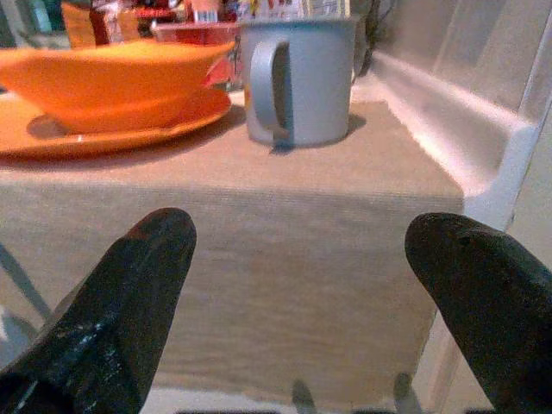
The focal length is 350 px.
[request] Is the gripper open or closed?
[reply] The gripper is open.
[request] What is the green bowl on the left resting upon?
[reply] The bowl on the left is orange rather than green, and it rests on an orange plate.
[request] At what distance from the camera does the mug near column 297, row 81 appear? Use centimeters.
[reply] 21.1 centimeters
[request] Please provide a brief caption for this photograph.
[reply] Tableware on a cloth-covered surface
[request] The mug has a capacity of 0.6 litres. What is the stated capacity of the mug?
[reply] 0.6 litres
